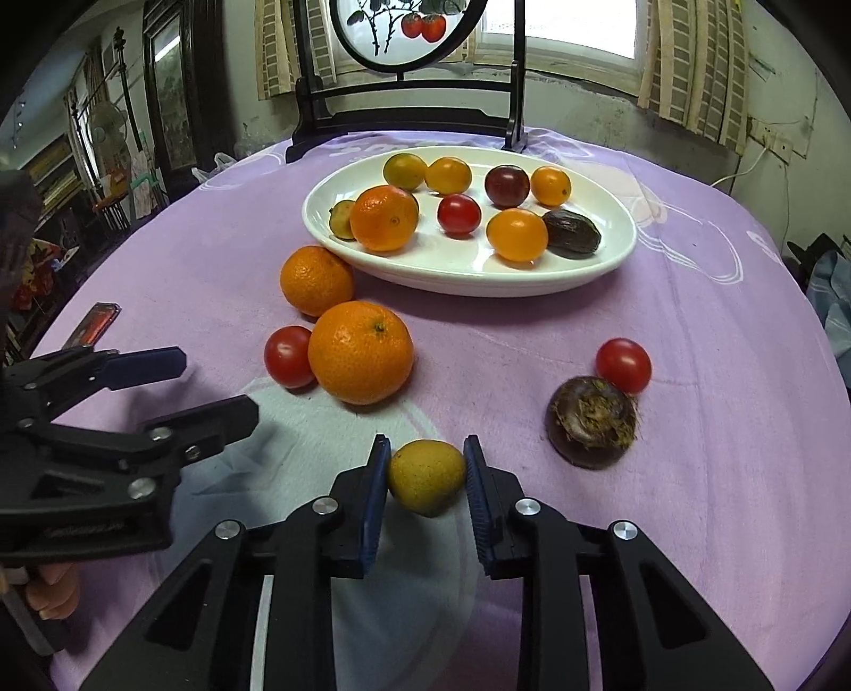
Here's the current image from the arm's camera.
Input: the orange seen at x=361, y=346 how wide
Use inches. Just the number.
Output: 1.7
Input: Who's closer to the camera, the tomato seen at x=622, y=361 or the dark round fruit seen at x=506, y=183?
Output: tomato
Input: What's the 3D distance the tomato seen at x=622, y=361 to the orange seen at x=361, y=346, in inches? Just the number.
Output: 4.5
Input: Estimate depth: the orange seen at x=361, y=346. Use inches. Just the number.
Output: 4.8
